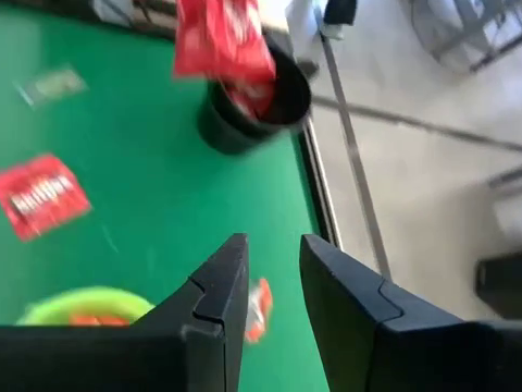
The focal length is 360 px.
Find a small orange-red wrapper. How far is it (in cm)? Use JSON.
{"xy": [259, 308], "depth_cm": 44.8}
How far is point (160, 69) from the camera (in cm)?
53.0
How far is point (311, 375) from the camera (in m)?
0.473
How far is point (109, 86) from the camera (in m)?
0.479
